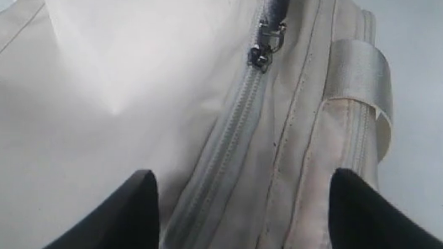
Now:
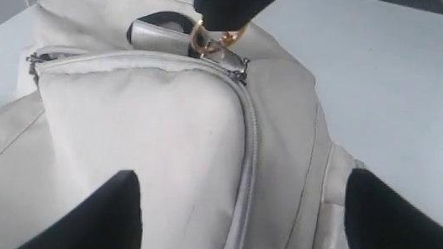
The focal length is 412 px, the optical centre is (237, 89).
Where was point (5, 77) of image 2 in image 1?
out of view
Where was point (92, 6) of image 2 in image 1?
out of view
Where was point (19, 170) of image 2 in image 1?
[26, 61]
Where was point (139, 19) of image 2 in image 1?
out of view
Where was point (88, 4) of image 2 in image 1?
out of view
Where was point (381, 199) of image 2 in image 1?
on the gripper
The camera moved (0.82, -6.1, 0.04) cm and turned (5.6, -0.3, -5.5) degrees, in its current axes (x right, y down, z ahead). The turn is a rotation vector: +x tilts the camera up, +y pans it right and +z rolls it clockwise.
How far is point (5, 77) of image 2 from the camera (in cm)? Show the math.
In image 1: out of view, so can't triangulate
Depth by eye: about 48.9 cm
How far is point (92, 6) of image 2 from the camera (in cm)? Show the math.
In image 1: out of view, so can't triangulate
Depth by eye: about 29.4 cm
